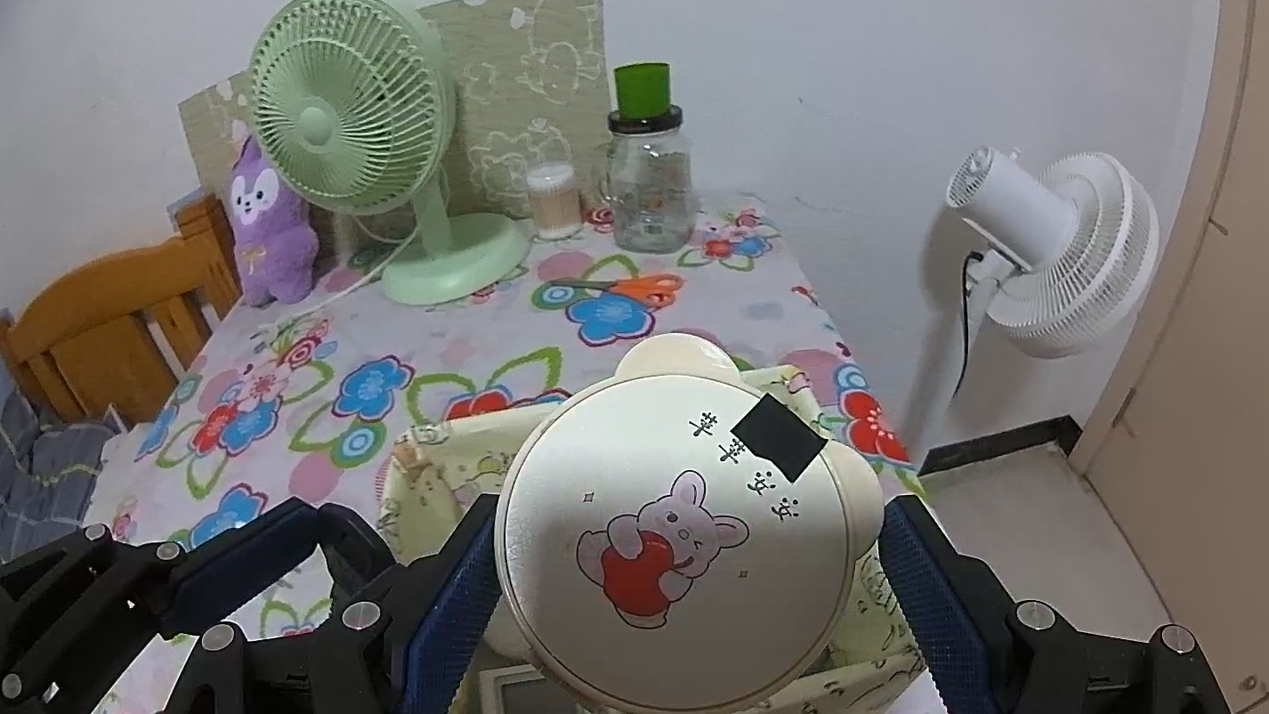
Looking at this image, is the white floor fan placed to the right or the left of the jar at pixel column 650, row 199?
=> right
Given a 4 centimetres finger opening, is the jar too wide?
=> yep
